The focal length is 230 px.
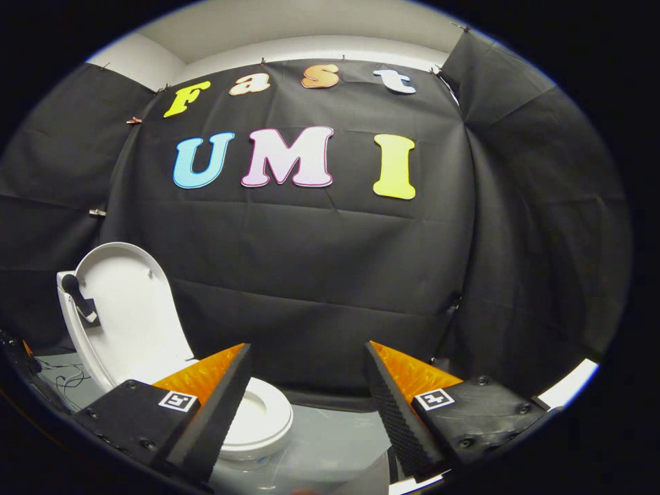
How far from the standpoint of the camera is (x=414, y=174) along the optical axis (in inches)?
30.95

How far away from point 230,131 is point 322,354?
1189 mm

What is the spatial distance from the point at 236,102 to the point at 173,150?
45.6cm

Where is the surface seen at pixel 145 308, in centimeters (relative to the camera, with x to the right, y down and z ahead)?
(-51.7, 19.3, 45.5)

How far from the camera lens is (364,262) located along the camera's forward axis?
0.756 meters

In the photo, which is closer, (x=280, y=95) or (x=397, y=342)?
(x=397, y=342)

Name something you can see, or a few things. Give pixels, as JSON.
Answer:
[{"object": "small white toilet", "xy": [256, 419]}, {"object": "dark handle-like fitting", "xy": [79, 299]}]

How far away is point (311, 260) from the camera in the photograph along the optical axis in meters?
0.770

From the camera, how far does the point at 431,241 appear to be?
2.434ft

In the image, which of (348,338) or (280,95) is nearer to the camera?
(348,338)

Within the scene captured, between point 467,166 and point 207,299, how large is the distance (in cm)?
125.4

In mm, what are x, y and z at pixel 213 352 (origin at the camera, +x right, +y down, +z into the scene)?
(-479, 501, 751)

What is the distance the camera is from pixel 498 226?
62.3 cm

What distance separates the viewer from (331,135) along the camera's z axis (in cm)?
83.2

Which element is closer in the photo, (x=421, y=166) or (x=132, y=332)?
(x=132, y=332)

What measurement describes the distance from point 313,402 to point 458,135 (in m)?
1.448

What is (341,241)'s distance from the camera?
77.0 centimetres

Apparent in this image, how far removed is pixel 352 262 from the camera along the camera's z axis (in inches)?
29.87
